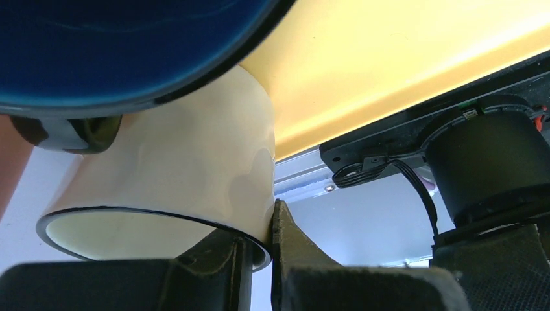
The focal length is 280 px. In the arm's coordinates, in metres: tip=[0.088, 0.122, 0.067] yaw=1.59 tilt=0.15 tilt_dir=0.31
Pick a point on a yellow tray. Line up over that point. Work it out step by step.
Yellow tray: at (356, 58)
Where the gripper would land: (262, 118)
Offset right in the image: about 0.050 m
Offset up in the image: about 0.045 m
Image right, in the arm's axes = (cos(yaw), sin(yaw)) = (cos(1.59), sin(1.59)) = (-0.019, 1.000)
Image up, in the arm's axes = (-sin(yaw), cos(yaw)) = (-1.000, -0.019)
Move = offset right * image right + offset up * image up = 0.050 * (-0.019, 1.000) + 0.045 * (-1.000, -0.019) = (-0.046, 0.049) m
Target = tip + move = (0.088, 0.122) + (-0.046, 0.049) = (0.042, 0.171) m
Distance to move = sqrt((-0.046)^2 + 0.049^2) = 0.067 m
Lined up already (within 0.02 m)? 0.067 >= 0.02, so no
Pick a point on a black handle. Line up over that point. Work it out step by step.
Black handle: at (81, 136)
Where the gripper would land: (262, 118)
Offset right in the image: about -0.042 m
Offset up in the image: about 0.084 m (as if seen from straight overhead; perspective puts the point's pixel below the landing spot)
Image right, in the arm's axes = (cos(yaw), sin(yaw)) = (cos(1.59), sin(1.59)) = (-0.019, 1.000)
Image up, in the arm's axes = (-sin(yaw), cos(yaw)) = (-1.000, -0.019)
Move = offset right * image right + offset up * image up = -0.042 * (-0.019, 1.000) + 0.084 * (-1.000, -0.019) = (-0.083, -0.044) m
Target = tip + move = (0.088, 0.122) + (-0.083, -0.044) = (0.005, 0.078) m
Distance to move = sqrt((-0.083)^2 + (-0.044)^2) = 0.094 m
Lined up already (within 0.02 m)? 0.094 >= 0.02, so no
